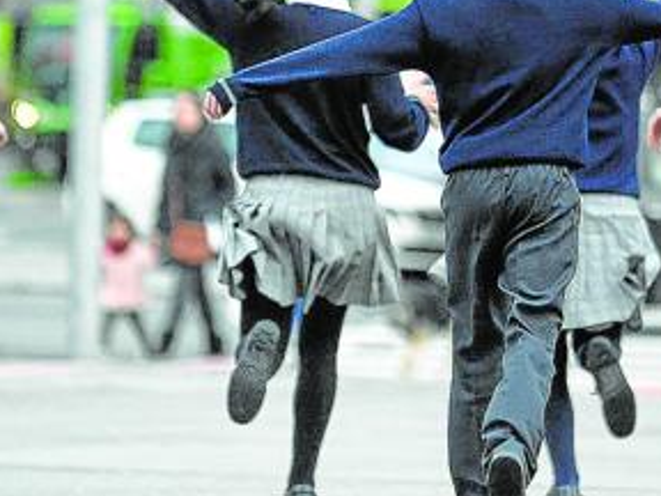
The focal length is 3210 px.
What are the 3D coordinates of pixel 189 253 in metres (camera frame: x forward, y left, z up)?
(20.24, 0.89, -0.04)

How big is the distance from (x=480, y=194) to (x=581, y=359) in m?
2.11

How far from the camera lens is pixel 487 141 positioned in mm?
8027

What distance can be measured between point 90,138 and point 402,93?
31.2 feet

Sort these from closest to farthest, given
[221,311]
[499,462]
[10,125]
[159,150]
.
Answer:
[499,462]
[221,311]
[159,150]
[10,125]

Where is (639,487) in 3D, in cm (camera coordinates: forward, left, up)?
(1097, -105, -82)

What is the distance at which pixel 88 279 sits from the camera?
61.5 ft

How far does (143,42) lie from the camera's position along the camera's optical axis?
5004 cm

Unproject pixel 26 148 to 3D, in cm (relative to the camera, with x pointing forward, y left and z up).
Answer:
(4856, 458, 151)

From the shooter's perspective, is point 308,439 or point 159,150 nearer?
point 308,439

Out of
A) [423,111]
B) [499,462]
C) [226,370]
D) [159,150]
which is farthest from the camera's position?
[159,150]

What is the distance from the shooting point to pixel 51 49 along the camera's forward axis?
5161cm

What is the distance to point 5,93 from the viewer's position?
1781 inches

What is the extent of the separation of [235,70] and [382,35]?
145 centimetres

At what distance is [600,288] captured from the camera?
10.0 meters

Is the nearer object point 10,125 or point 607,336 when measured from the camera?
point 607,336

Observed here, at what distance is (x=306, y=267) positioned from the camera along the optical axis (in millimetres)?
9439

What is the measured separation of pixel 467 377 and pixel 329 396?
4.76 ft

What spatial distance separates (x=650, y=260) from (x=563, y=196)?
7.11 ft

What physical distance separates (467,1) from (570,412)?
2066 millimetres

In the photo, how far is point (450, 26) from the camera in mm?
8039

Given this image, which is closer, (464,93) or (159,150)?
(464,93)

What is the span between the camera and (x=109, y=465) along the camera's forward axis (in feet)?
38.3
